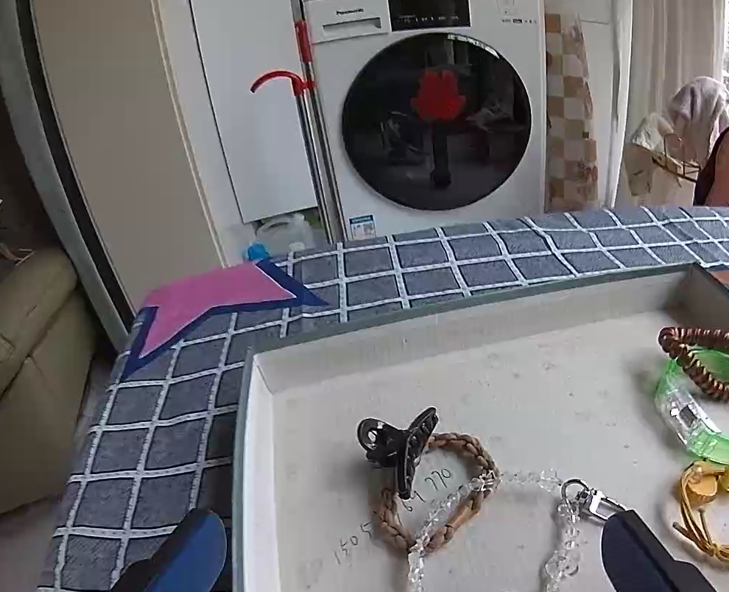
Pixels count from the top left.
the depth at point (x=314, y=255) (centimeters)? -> 38.2 centimeters
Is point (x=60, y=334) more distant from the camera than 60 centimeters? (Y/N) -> Y
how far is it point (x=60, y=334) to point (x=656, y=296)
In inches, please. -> 39.8 inches
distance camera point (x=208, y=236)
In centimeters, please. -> 91.2 centimeters
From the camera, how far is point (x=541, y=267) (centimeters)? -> 32.5 centimeters
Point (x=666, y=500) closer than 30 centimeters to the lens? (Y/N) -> Y
